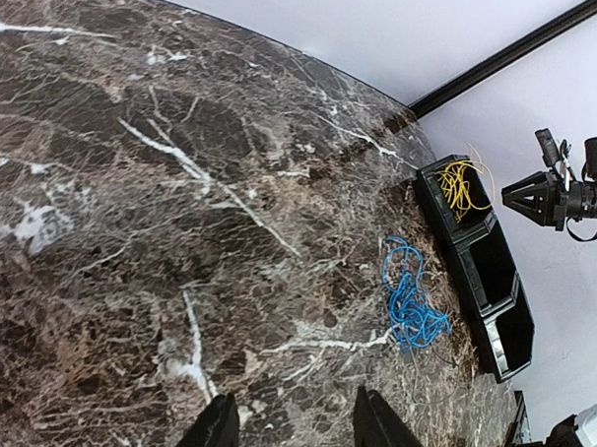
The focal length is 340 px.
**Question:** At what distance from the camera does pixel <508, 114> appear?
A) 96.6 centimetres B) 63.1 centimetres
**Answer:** B

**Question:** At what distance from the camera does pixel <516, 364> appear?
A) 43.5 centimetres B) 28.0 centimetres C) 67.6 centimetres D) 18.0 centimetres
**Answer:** A

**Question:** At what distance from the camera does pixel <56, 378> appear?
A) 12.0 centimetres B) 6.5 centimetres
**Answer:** A

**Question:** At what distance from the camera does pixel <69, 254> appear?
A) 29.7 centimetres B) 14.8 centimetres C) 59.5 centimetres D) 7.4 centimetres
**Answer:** B

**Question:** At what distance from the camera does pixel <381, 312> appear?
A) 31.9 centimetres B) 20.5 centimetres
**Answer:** A

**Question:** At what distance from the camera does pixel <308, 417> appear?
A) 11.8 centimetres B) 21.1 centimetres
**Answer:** B

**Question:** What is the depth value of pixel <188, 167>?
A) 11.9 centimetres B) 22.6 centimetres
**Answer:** B

